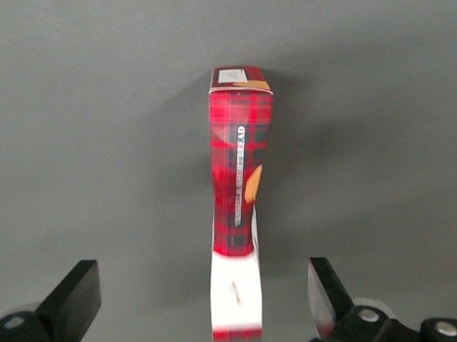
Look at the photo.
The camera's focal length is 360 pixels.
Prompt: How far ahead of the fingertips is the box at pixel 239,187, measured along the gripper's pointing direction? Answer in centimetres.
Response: 7.6 centimetres ahead.

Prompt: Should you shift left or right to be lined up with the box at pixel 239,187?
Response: Right, that's it.

